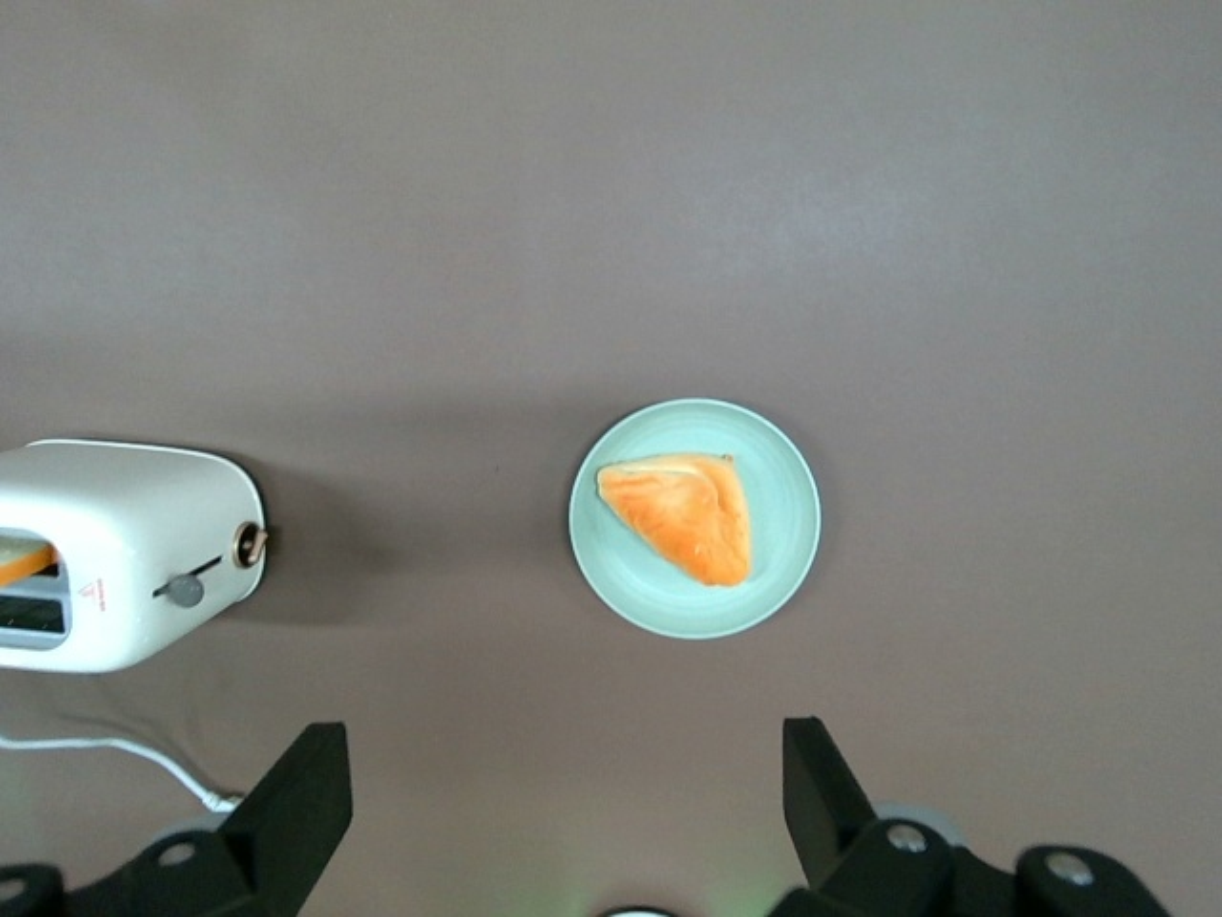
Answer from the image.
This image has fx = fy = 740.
0.077 m wide hole, the triangular orange pastry pass or not
True or false?
false
Tell me the distance from the viewpoint to the small round ringed knob. No need to be exact. Use a full sentence.
From the lens, the small round ringed knob is about 0.60 m away.
Based on this photo, what's the distance between the small round ringed knob at (245, 545) and the triangular orange pastry at (682, 512)? No need to be exact. Use a full sentence.
The real-world distance between the small round ringed knob and the triangular orange pastry is approximately 0.36 m.
How far is the toaster button at (186, 593) to the pale green plate at (776, 470)? No need to be exact. Use a full sentence.
The distance from the toaster button to the pale green plate is 0.44 m.
Give me the depth of the pale green plate. No need to be exact. Use a full sentence.
The camera is separated from the pale green plate by 0.58 m.
